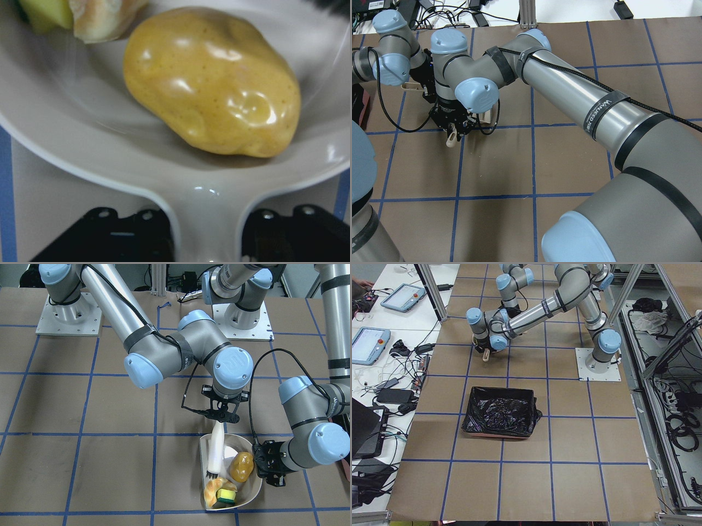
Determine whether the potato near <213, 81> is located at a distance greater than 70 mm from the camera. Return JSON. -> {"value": true}
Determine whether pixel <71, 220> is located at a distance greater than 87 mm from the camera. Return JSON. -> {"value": true}
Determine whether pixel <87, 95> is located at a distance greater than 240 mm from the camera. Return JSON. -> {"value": false}
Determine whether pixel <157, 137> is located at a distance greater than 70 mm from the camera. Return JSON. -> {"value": true}
